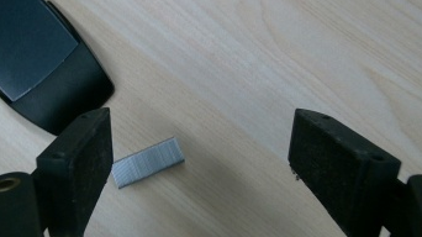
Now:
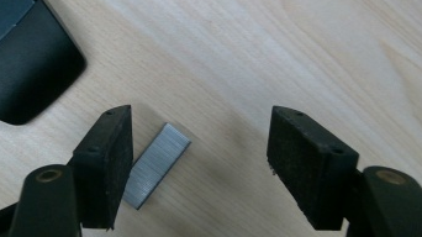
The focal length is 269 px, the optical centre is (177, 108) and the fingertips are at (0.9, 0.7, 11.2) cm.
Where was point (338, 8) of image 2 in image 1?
[322, 39]
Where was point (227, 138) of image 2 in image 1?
[229, 150]
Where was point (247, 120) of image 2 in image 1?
[246, 134]
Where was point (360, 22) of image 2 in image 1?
[343, 51]
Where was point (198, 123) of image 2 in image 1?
[204, 137]
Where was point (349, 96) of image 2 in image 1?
[338, 114]
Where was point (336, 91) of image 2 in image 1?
[325, 109]
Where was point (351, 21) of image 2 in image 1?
[334, 50]
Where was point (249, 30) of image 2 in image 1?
[246, 60]
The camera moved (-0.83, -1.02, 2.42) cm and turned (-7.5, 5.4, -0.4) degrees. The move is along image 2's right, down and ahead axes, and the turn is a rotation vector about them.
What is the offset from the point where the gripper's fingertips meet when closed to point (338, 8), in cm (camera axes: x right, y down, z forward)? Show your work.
Same point in image 1: (322, 39)
Lens distortion: small
With the camera's turn undone = (322, 39) rotated by (7.5, -5.4, 0.4) degrees = (297, 5)
Disparity in x = 297 − 338 = -41 px
Pixels from centre = 297 − 177 = 120 px
Depth = (focal length × move right − pixels from centre × move ahead) ÷ disparity = (269 × (-0.83) − 120 × 2.42) ÷ (-41) = (-223.27 − 290.4) ÷ (-41) = -513.67 ÷ (-41) = 12.5 cm
Right of the camera = (x − centre x) × depth ÷ focal length = (338 − 177) × 12.5 ÷ 269 = 7.5 cm
Down from the camera = (y − centre y) × depth ÷ focal length = (8 − 108) × 12.5 ÷ 269 = -4.6 cm
Offset = (right, down, depth) − fingertips = (7.5, -4.6, 12.5) − (0.9, 0.7, 11.2) = (6.6, -5.3, 1.3) cm
Between the fingers? no
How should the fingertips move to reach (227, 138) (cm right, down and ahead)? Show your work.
Same point in image 1: (229, 150)
Lens distortion: small
With the camera's turn undone = (229, 150) rotated by (7.5, -5.4, 0.4) degrees = (202, 114)
Disparity in x = 202 − 227 = -25 px
Pixels from centre = 202 − 177 = 25 px
Depth = (focal length × move right − pixels from centre × move ahead) ÷ disparity = (269 × (-0.83) − 25 × 2.42) ÷ (-25) = (-223.27 − 60.5) ÷ (-25) = -283.77 ÷ (-25) = 11.4 cm
Right of the camera = (x − centre x) × depth ÷ focal length = (227 − 177) × 11.4 ÷ 269 = 2.1 cm
Down from the camera = (y − centre y) × depth ÷ focal length = (138 − 108) × 11.4 ÷ 269 = 1.3 cm
Offset = (right, down, depth) − fingertips = (2.1, 1.3, 11.4) − (0.9, 0.7, 11.2) = (1.2, 0.6, 0.2) cm
Between the fingers? yes
